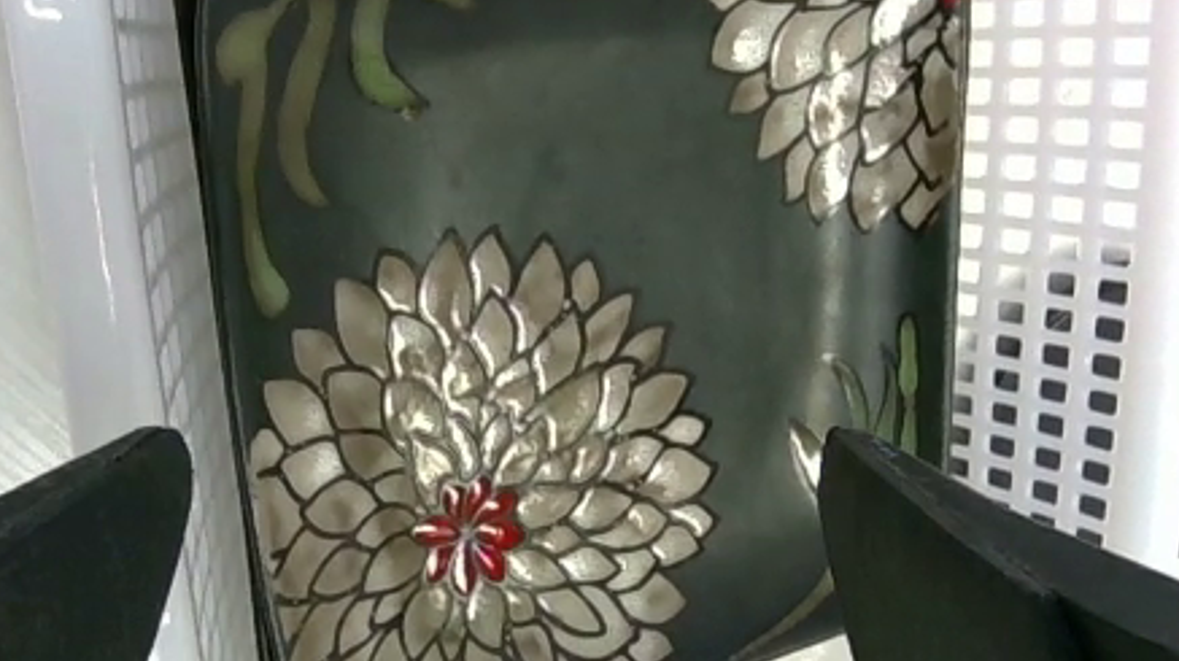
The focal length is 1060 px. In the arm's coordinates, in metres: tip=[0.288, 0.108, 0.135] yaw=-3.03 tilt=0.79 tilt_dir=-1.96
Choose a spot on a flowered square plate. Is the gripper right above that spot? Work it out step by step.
Flowered square plate: pixel (578, 187)
Where the gripper would land: (351, 345)
Gap right in the picture: about 0.054 m
Gap up in the picture: about 0.030 m
Picture right, in the arm's axes = (cos(yaw), sin(yaw)) = (cos(-3.03), sin(-3.03)) = (-0.994, -0.111)
Picture up, in the arm's axes = (-sin(yaw), cos(yaw)) = (0.111, -0.994)
Move = gap right * picture right + gap up * picture up = 0.054 * (-0.994, -0.111) + 0.030 * (0.111, -0.994) = (-0.050, -0.036) m
New position = tip + move = (0.288, 0.108) + (-0.050, -0.036) = (0.238, 0.072) m
Distance to move = sqrt((-0.050)^2 + (-0.036)^2) = 0.062 m
Lined up (within 0.02 m)? 0.062 >= 0.02, so no
